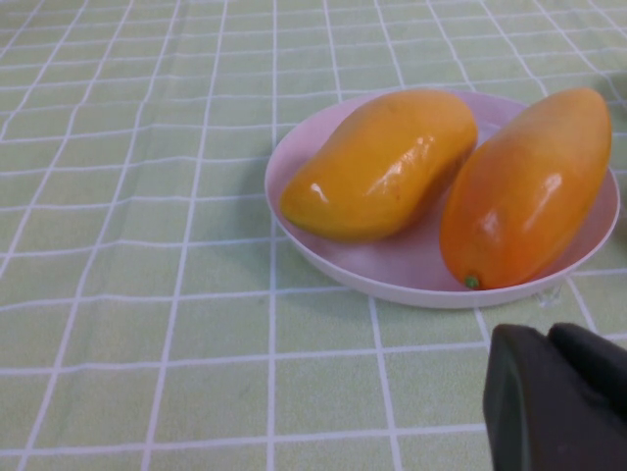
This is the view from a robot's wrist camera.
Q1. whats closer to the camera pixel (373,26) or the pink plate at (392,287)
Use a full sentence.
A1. Of pixel (373,26) and the pink plate at (392,287), the shallower in depth is the pink plate at (392,287).

